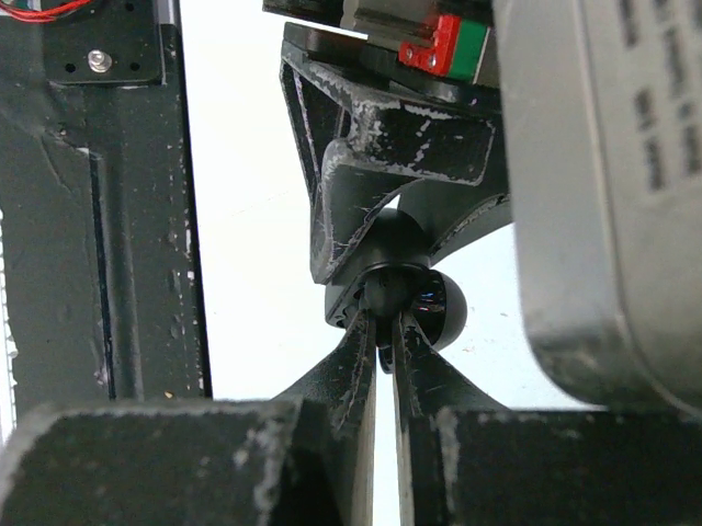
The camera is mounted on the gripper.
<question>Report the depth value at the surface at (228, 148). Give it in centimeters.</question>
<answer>34.1 centimeters</answer>
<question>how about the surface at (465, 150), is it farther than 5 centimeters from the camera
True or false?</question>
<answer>True</answer>
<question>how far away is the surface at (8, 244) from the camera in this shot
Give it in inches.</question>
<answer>12.8 inches</answer>
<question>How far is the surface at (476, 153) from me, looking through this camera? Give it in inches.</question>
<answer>2.8 inches</answer>
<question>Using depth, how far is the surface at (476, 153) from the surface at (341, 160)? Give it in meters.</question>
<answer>0.021 meters</answer>
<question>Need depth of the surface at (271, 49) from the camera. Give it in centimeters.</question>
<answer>34.3 centimeters</answer>
